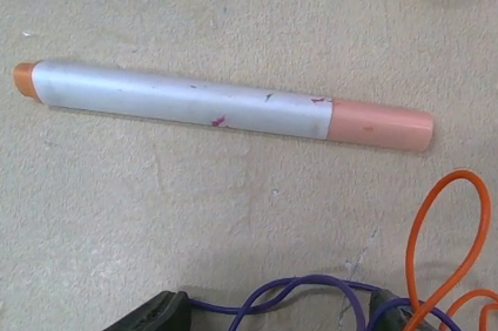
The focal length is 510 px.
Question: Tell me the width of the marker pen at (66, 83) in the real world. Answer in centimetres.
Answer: 1.3 centimetres

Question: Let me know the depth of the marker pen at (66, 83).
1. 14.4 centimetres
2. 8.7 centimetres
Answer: 1

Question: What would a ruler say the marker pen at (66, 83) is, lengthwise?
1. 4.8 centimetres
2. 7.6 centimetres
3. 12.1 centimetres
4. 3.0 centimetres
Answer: 3

